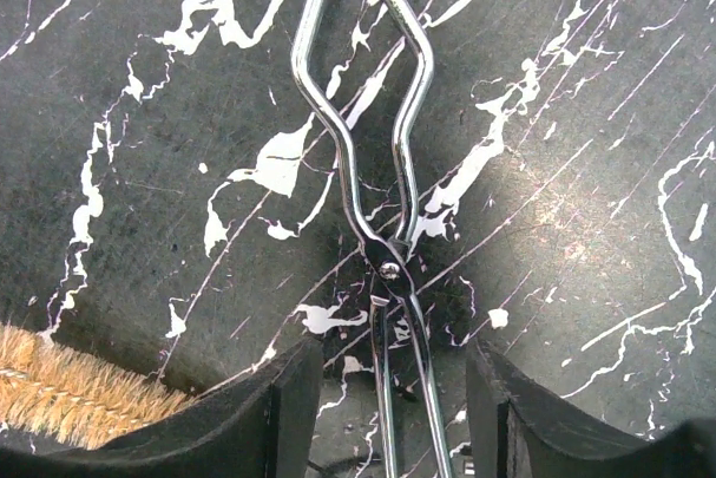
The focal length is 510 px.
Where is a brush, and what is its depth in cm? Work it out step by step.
Position in the image: (1, 377)
Edge pixels: (39, 433), (63, 346)
Size in pixels = sqrt((63 - 39)^2 + (433 - 346)^2) = 90 px
Real size: about 2.8 cm
Distance from the camera = focal length * real size / size in pixels = 510 * 2.8 / 90 = 15.9 cm
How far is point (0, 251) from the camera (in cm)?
15.8
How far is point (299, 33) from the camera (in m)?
0.137
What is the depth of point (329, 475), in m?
0.176
